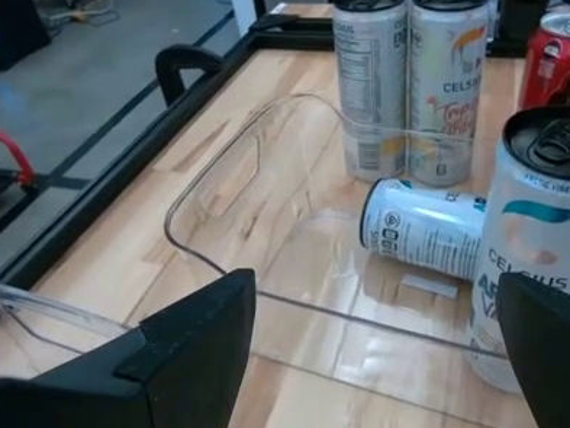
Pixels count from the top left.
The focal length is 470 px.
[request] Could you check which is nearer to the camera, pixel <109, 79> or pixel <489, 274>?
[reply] pixel <489, 274>
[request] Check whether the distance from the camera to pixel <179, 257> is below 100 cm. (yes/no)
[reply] yes
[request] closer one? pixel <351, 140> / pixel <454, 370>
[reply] pixel <454, 370>
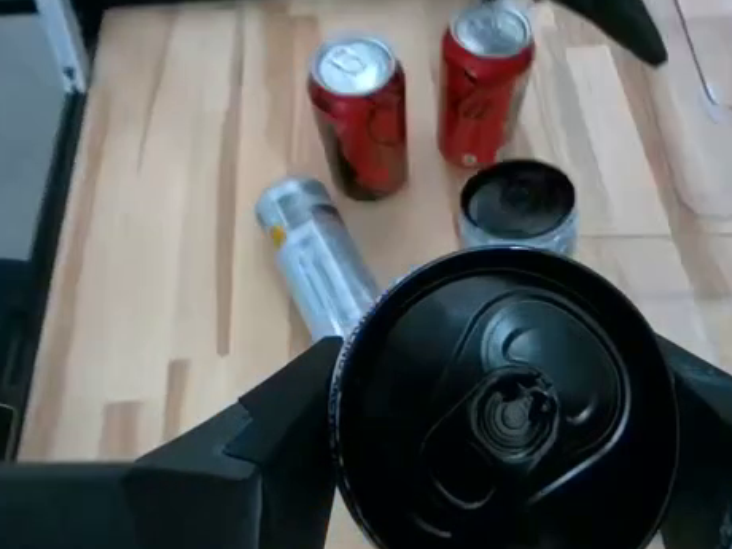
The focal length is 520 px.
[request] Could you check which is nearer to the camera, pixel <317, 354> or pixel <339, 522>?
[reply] pixel <317, 354>
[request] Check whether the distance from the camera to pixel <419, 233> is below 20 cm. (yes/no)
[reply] no
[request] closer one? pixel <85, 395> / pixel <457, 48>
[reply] pixel <457, 48>
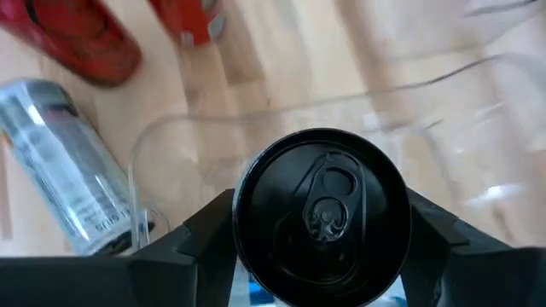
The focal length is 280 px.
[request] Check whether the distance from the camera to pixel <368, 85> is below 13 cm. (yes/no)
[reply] no
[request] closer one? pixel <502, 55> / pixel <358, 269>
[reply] pixel <358, 269>
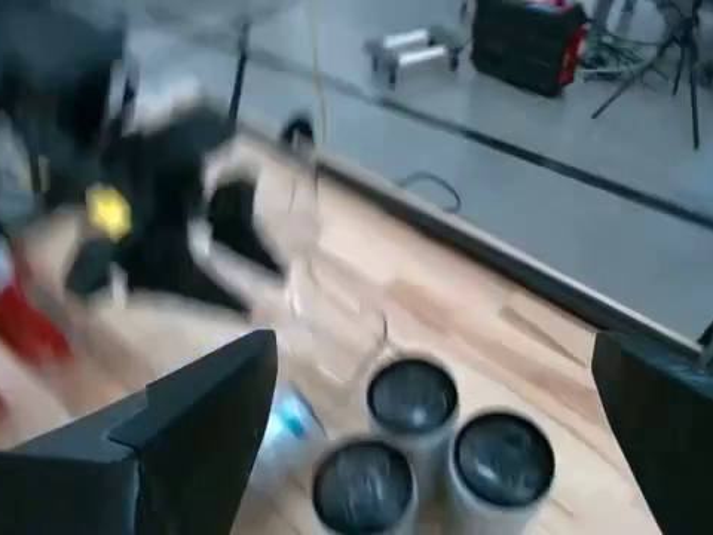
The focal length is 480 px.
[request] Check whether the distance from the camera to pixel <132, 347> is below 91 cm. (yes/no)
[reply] yes
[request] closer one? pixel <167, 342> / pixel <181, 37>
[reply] pixel <167, 342>
